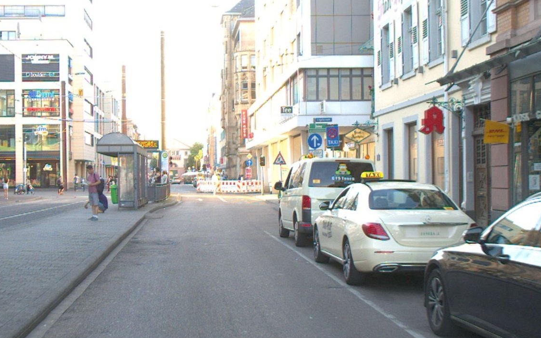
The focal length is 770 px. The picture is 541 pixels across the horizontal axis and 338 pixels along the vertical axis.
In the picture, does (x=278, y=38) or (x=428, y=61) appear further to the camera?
(x=278, y=38)

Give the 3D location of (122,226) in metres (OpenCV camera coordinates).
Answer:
(-4.16, 1.54, 21.47)

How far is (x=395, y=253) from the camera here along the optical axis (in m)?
10.7

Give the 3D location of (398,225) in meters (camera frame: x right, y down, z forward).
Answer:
(1.74, 0.74, 10.75)

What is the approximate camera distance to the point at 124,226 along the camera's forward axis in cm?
2149

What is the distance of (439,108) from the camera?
23.3 meters

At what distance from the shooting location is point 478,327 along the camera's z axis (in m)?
7.30

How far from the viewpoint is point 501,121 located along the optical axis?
17611 millimetres

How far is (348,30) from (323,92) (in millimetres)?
3851

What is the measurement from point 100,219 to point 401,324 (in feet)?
57.1

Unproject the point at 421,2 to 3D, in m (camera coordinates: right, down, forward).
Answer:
(4.75, -5.01, 24.91)

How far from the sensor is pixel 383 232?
10.8 meters

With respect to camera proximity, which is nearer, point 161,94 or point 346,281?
point 346,281

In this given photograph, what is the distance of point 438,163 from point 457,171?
7.27ft

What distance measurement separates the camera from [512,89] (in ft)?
58.1

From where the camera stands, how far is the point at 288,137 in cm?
5475

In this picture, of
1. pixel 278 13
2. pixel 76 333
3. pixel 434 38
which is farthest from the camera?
pixel 278 13

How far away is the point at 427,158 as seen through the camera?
80.7 ft

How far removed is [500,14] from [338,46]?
90.0 feet

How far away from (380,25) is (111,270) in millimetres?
19660

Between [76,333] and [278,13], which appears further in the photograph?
[278,13]

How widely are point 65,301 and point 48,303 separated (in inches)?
37.4

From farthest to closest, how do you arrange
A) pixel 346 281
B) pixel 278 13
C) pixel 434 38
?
pixel 278 13 > pixel 434 38 > pixel 346 281
